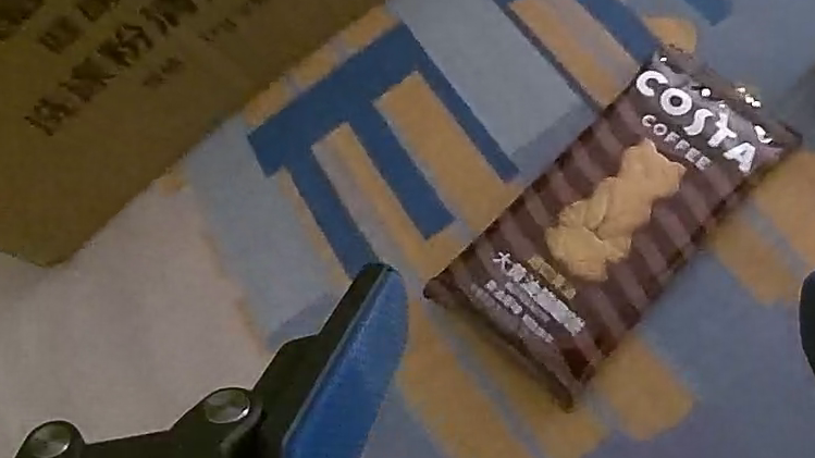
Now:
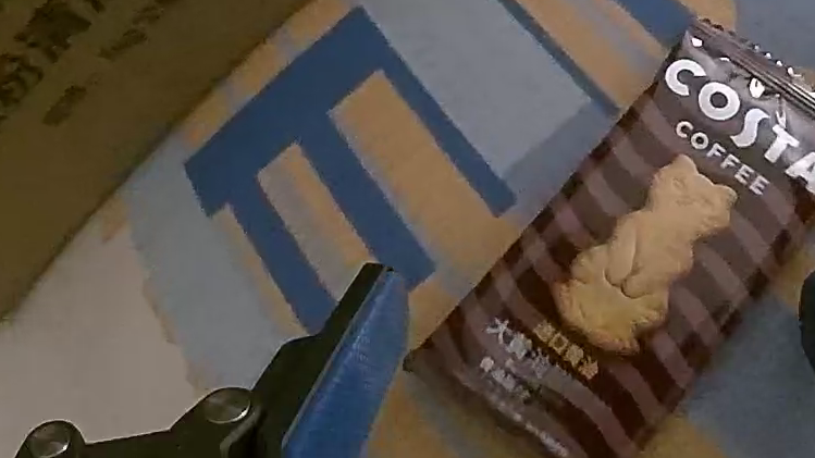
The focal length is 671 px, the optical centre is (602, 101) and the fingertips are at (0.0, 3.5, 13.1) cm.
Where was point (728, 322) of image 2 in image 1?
[678, 265]
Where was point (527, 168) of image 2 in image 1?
[528, 149]
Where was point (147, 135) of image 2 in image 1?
[218, 111]
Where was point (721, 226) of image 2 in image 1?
[674, 192]
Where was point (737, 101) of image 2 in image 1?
[689, 102]
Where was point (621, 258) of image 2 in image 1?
[597, 210]
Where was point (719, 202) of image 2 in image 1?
[673, 174]
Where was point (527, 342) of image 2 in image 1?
[522, 270]
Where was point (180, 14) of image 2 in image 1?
[265, 12]
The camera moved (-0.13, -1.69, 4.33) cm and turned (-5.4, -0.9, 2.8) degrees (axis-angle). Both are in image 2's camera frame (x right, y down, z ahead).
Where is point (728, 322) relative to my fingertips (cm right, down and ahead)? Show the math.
In image 1: (678, 265)
Lens distortion: small
Corrected for the turn = (678, 265) rotated by (5.4, 0.9, -2.8) degrees = (694, 196)
Disparity in y = 196 - 322 = -126 px
Pixels from centre = 196 - 101 = 95 px
Depth = (focal length × move down - pixels from centre × move ahead) / disparity = (671 × (-1.69) - 95 × 4.33) / (-126) = (-1133.99 - 411.35) / (-126) = -1545.34 / (-126) = 12.3 cm
Right of the camera ≈ 2.4 cm
Down from the camera ≈ 4.2 cm
Offset = (right, down, depth) - fingertips = (2.4, 4.2, 12.3) - (0.0, 3.5, 13.1) = (2.4, 0.7, -0.8) cm
Between the fingers? maybe
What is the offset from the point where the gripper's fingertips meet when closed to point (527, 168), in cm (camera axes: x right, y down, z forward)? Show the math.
In image 1: (528, 149)
Lens distortion: small
Corrected for the turn = (528, 149) rotated by (5.4, 0.9, -2.8) degrees = (540, 89)
Disparity in y = 89 - 168 = -79 px
Pixels from centre = 89 - 101 = -12 px
Depth = (focal length × move down - pixels from centre × move ahead) / disparity = (671 × (-1.69) - (-12) × 4.33) / (-79) = (-1133.99 - (-51.96)) / (-79) = -1082.03 / (-79) = 13.7 cm
Right of the camera = (x - centre x) × depth / focal length = (527 - 602) × 13.7 / 671 = -1.5 cm
Down from the camera = (y - centre y) × depth / focal length = (168 - 101) × 13.7 / 671 = 1.4 cm
Offset = (right, down, depth) - fingertips = (-1.5, 1.4, 13.7) - (0.0, 3.5, 13.1) = (-1.5, -2.1, 0.6) cm
Between the fingers? no
